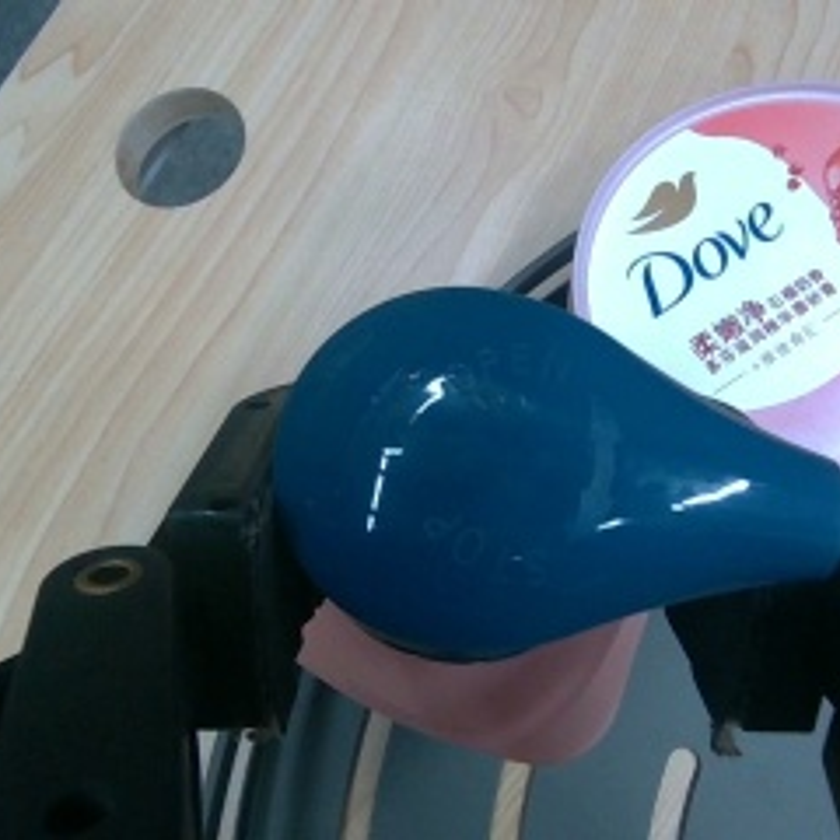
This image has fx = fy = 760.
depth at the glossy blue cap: 7.4 cm
